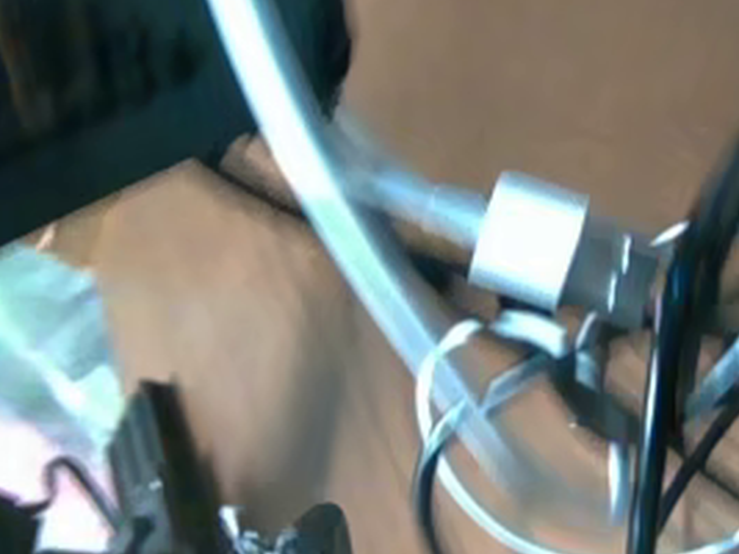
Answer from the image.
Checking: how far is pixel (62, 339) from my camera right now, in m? Pixel (62, 339) sits about 1.016 metres away.
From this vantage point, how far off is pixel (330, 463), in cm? Approximately 43.5 centimetres.
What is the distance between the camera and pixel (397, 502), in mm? Roughly 379 millimetres from the viewpoint.
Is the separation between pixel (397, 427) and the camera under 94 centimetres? Yes.
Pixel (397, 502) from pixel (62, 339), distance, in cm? Straight line: 71.4 centimetres.
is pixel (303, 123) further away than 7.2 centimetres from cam Yes.
